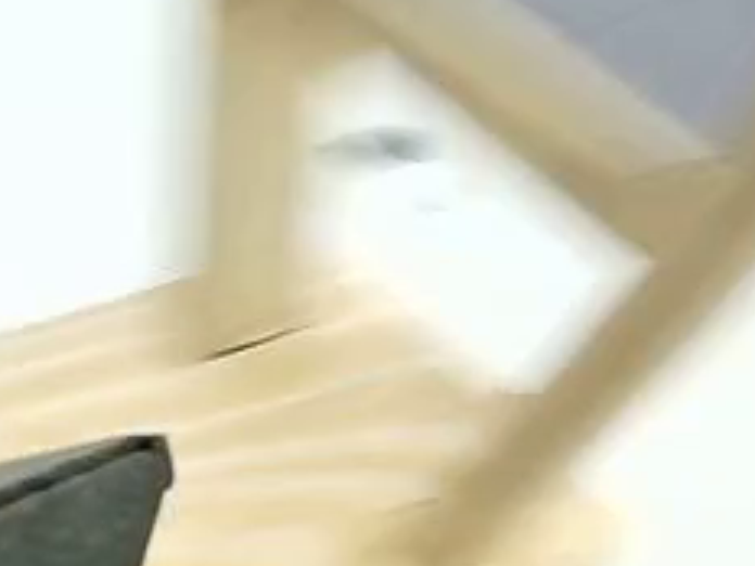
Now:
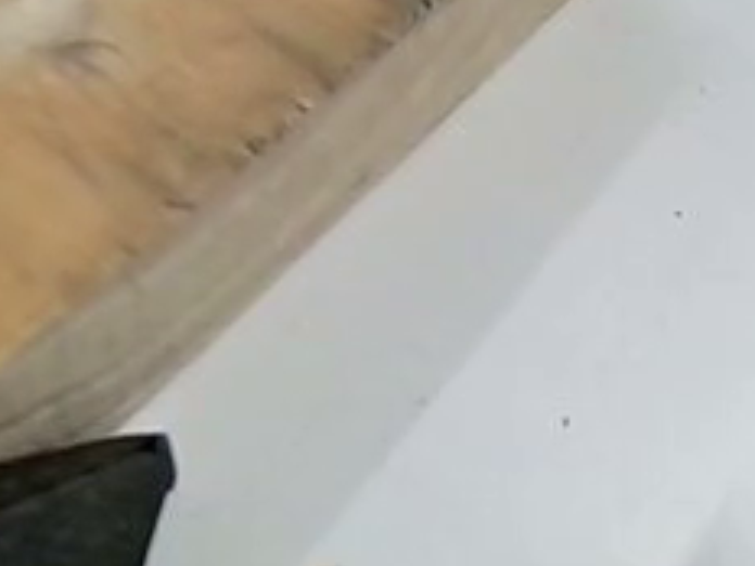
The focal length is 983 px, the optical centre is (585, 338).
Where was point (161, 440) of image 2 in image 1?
on the gripper
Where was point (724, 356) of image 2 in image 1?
out of view
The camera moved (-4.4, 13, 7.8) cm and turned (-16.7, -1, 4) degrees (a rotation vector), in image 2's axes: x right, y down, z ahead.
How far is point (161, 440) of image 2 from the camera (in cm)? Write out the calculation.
Match in image 1: it moves with the camera, so can't triangulate
Depth by eye ≈ 9.0 cm
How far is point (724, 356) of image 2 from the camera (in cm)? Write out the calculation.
Match in image 1: out of view, so can't triangulate
Depth by eye ≈ 13.1 cm
